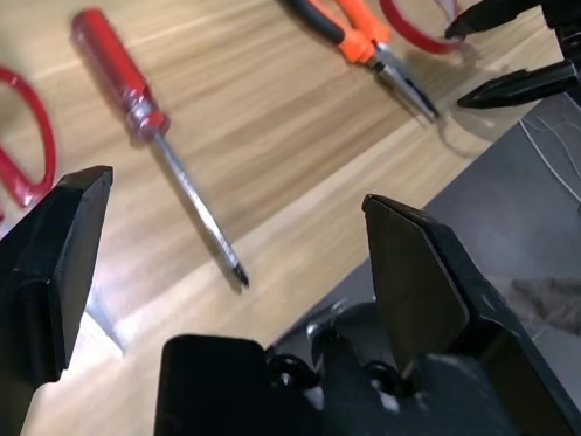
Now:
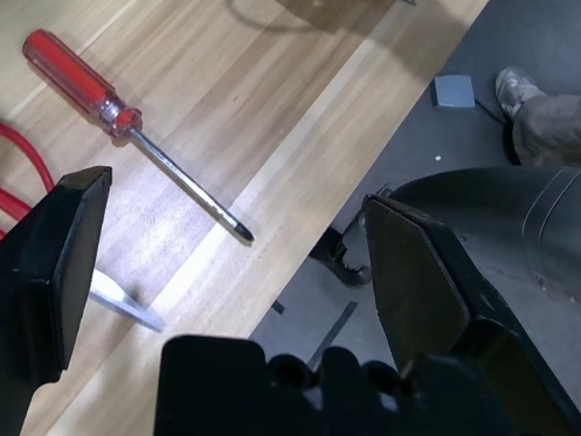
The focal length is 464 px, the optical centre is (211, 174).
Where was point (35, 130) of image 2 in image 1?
[54, 100]
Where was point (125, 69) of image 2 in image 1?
[163, 79]
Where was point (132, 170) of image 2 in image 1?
[142, 174]
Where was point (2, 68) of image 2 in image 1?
[42, 32]
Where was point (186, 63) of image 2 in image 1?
[223, 96]
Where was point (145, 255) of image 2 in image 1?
[129, 264]
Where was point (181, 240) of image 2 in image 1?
[171, 261]
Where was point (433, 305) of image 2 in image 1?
on the gripper
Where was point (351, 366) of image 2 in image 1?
on the gripper
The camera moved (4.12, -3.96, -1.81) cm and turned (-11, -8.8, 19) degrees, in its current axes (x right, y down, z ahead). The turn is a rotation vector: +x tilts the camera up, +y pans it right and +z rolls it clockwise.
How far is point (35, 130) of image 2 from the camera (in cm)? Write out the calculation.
Match in image 1: (54, 100)
Lens distortion: small
Without the rotation = (54, 100) rotated by (11, 8.8, -19) degrees = (95, 56)
Parallax in y = 56 - 130 = -74 px
Pixels from centre = 56 - 174 = -118 px
Depth = (focal length * move down - pixels from centre * move ahead) / parallax = (464 * (-3.96) - (-118) * (-1.81)) / (-74) = (-1837.44 - 213.58) / (-74) = -2051.02 / (-74) = 27.7 cm
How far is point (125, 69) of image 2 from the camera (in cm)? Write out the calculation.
Match in image 1: (163, 79)
Lens distortion: small
Without the rotation = (163, 79) rotated by (11, 8.8, -19) degrees = (188, -6)
Parallax in y = -6 - 69 = -75 px
Pixels from centre = -6 - 174 = -180 px
Depth = (focal length * move down - pixels from centre * move ahead) / parallax = (464 * (-3.96) - (-180) * (-1.81)) / (-75) = (-1837.44 - 325.8) / (-75) = -2163.24 / (-75) = 28.8 cm
